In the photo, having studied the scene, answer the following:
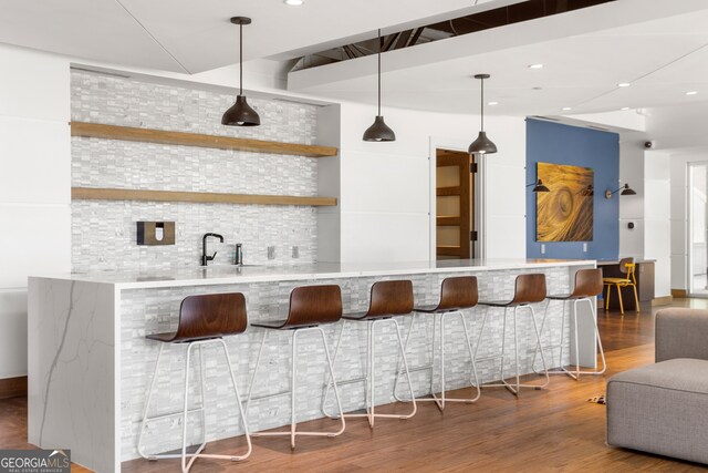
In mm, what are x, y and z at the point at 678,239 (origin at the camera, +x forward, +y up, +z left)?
(13445, -57, -5622)

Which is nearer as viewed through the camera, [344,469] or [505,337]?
[344,469]

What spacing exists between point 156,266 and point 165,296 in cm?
236

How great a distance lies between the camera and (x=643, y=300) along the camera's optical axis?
11953mm

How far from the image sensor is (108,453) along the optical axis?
3.86 m

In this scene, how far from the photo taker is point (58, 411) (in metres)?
4.29

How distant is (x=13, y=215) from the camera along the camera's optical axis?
5566mm

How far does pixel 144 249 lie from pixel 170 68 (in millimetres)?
1523

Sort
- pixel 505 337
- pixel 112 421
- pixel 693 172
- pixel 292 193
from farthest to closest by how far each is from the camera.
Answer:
pixel 693 172 > pixel 292 193 > pixel 505 337 > pixel 112 421

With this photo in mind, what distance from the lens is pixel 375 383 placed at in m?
5.47

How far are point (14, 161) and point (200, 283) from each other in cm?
229

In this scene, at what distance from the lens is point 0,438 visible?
4547 millimetres

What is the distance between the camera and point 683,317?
4812 millimetres

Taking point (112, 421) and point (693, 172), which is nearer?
point (112, 421)

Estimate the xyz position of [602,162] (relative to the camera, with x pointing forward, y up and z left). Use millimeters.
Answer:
(11578, 1105, -3703)

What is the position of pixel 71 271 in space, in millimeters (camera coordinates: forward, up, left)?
(6004, -274, 2186)

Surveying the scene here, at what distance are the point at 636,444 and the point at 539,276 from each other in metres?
2.01

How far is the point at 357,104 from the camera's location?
779 centimetres

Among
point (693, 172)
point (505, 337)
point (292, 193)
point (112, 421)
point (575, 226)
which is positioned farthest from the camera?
point (693, 172)

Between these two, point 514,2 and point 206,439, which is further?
point 514,2

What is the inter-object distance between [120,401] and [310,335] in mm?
1501

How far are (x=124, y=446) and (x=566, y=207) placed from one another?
8011 mm

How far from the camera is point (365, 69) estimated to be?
21.0 ft
